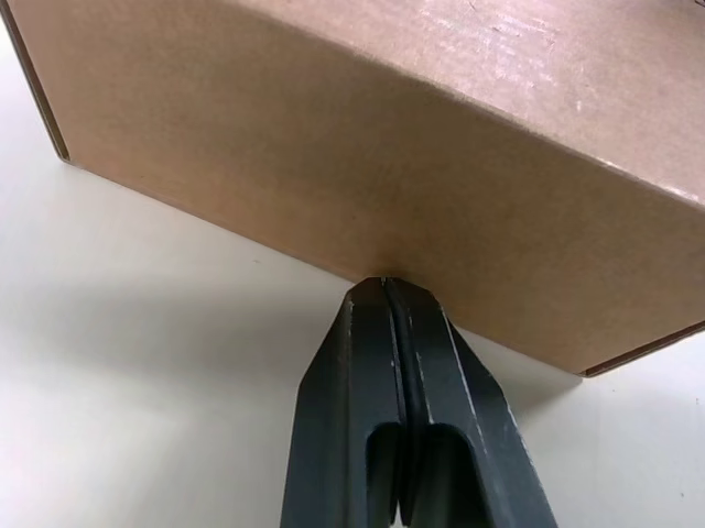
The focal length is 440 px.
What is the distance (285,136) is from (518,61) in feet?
0.124

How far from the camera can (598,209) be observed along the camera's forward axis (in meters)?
0.066

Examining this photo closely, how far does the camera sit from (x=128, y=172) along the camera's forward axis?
96 millimetres

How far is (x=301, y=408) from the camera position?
0.061m

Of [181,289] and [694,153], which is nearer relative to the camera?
[694,153]

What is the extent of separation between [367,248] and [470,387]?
0.037m

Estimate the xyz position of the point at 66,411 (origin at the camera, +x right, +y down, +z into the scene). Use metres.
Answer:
(-0.056, 0.029, 0.084)

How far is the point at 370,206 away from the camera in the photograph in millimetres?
78

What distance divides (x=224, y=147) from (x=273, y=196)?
1.3cm

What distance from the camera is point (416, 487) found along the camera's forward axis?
6.1 cm

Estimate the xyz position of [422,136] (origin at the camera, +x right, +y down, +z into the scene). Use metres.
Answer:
(0.011, -0.019, 0.065)

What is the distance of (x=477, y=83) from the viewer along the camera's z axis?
6.1 centimetres

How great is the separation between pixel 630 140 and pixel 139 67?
76mm

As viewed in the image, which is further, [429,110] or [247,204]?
[247,204]

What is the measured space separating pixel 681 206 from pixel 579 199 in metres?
0.013

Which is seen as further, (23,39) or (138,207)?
(138,207)

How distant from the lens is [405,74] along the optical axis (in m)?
0.058

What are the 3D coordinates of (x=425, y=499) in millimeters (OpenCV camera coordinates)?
(10, 33, 60)

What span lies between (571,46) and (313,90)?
45mm

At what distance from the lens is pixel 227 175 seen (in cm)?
8.3

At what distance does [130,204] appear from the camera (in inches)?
4.11
